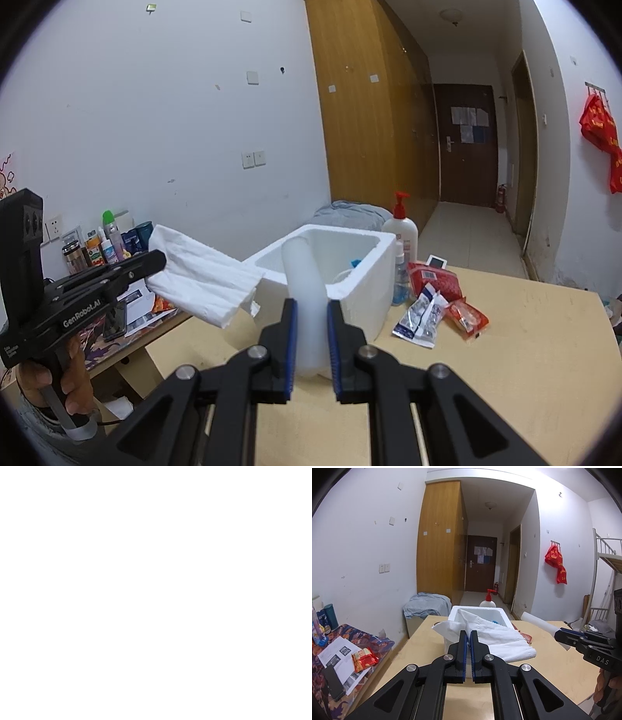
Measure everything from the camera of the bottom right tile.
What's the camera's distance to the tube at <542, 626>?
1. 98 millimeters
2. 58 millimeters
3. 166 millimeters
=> 3
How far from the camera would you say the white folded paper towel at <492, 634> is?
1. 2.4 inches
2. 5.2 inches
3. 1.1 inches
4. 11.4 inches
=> 2
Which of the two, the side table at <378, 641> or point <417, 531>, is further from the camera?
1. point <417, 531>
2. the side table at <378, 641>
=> 1
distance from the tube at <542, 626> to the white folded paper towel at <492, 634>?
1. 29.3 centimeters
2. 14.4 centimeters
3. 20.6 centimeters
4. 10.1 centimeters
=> 4
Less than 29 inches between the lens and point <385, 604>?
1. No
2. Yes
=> 1
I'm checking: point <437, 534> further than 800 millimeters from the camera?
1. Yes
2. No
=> 1
